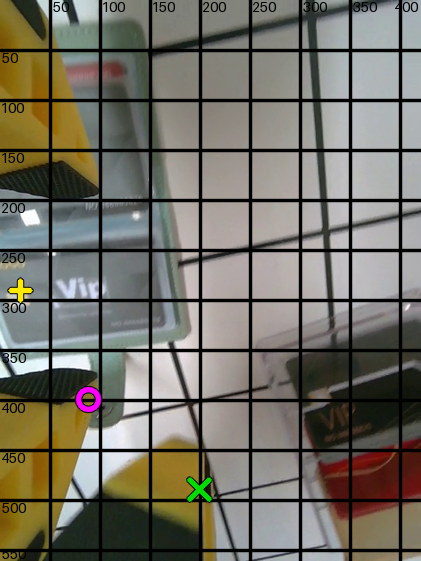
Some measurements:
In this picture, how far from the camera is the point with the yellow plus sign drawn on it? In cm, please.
around 18.1 cm
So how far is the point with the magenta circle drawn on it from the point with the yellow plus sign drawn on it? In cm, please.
around 12.3 cm
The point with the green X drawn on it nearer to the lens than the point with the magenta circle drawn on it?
no
